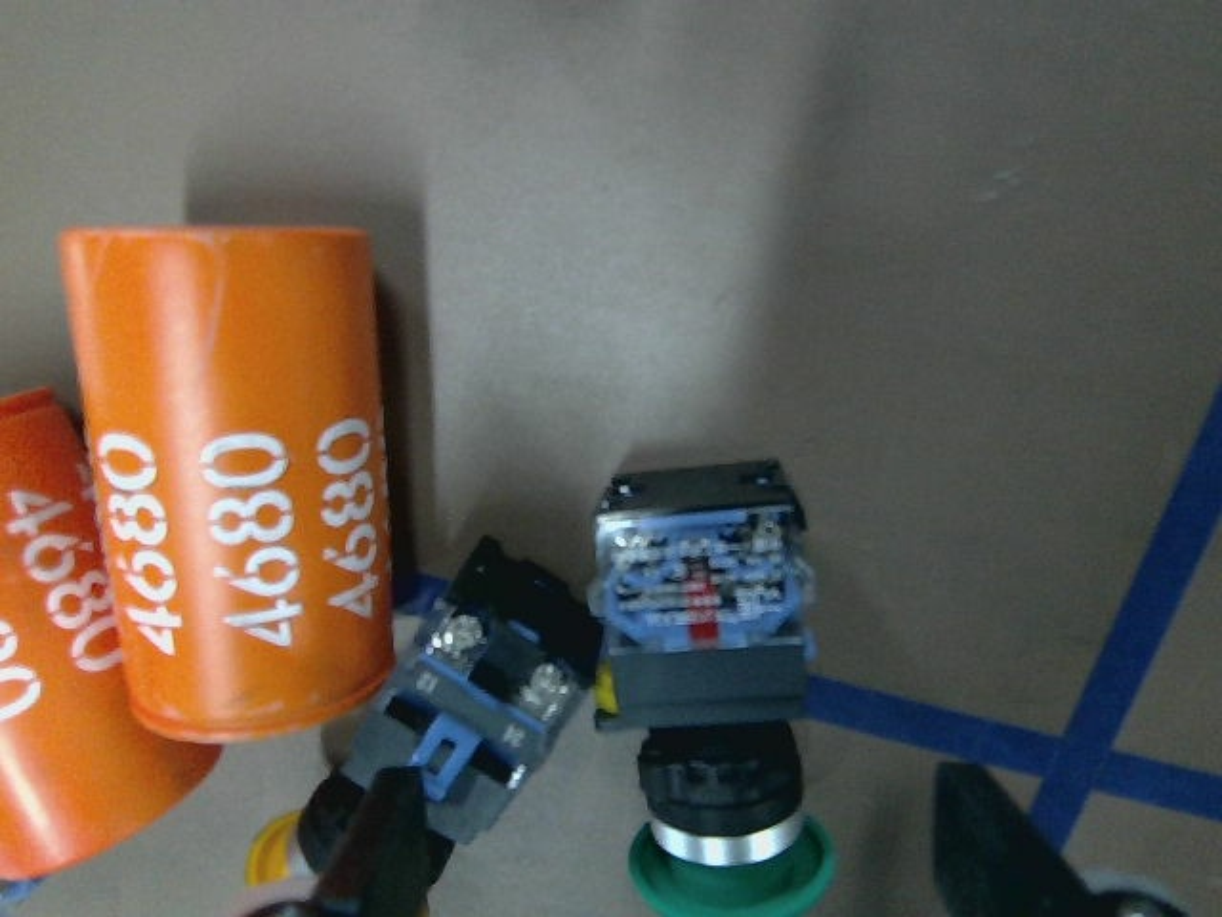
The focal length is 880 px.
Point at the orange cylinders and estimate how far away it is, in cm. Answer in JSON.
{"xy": [239, 478], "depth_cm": 13.2}
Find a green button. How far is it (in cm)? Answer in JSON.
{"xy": [703, 612], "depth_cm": 14.5}
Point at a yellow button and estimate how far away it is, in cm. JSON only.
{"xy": [478, 688], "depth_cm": 14.6}
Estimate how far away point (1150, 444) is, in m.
0.16
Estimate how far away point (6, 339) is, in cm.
17.7
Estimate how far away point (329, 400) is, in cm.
13.8
